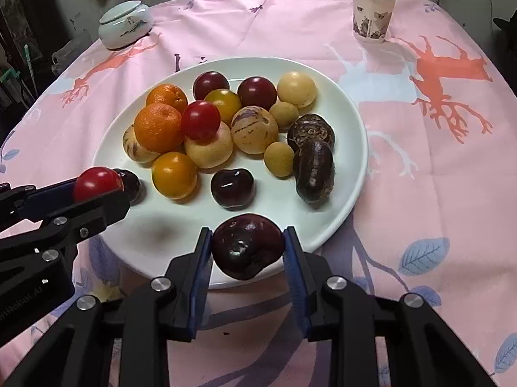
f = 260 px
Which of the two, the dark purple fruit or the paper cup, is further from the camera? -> the paper cup
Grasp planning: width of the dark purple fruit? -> 0.033 meters
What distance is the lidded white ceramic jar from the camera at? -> 0.456 meters
